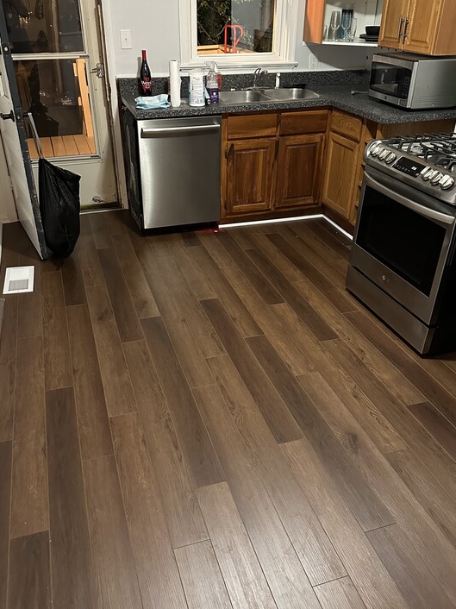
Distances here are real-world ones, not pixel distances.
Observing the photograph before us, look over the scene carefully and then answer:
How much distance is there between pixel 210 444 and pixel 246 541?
0.45m

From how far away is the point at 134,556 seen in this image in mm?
1713

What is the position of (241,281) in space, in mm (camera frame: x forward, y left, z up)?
(3294, -85, 142)

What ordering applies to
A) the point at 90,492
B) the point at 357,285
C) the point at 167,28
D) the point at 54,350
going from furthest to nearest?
the point at 167,28 > the point at 357,285 > the point at 54,350 > the point at 90,492

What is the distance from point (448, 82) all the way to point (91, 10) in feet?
7.94

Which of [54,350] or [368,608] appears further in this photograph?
[54,350]

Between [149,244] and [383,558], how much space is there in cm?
255

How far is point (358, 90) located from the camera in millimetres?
4060

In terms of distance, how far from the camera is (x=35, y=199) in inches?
126

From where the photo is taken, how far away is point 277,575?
1675 millimetres

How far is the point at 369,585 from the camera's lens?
5.43ft

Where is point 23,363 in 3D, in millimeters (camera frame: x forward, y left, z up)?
(2545, 982, -283)

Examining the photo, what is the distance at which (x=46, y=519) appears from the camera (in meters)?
1.81

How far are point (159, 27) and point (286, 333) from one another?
241cm

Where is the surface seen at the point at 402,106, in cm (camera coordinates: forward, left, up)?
(335, -111, 125)

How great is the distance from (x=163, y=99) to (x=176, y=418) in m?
2.29

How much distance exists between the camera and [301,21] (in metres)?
4.02

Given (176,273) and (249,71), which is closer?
(176,273)

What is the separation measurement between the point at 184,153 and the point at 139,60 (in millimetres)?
816

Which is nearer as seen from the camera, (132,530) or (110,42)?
(132,530)

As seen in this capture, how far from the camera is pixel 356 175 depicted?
360 centimetres

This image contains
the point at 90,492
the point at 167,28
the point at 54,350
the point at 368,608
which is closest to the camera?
the point at 368,608

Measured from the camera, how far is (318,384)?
2474mm
